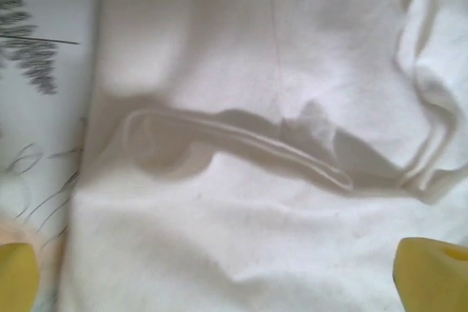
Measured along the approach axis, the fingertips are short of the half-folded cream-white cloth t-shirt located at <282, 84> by 65 millimeters.
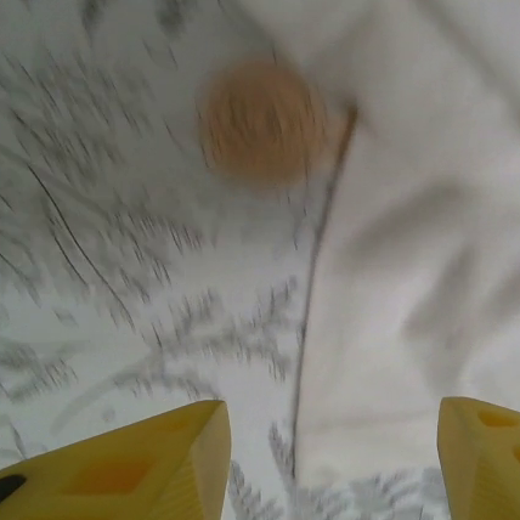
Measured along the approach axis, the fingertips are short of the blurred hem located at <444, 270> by 80 millimeters.
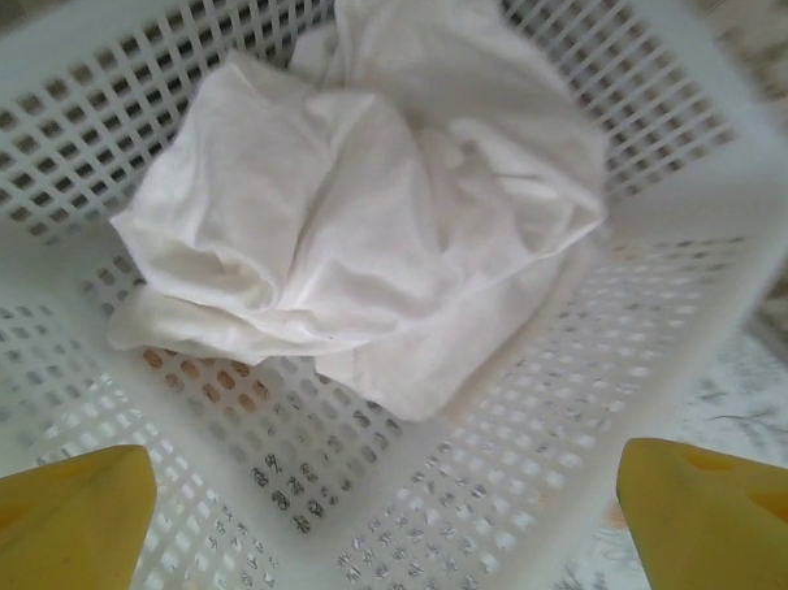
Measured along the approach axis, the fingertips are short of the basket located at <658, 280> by 171 millimeters.
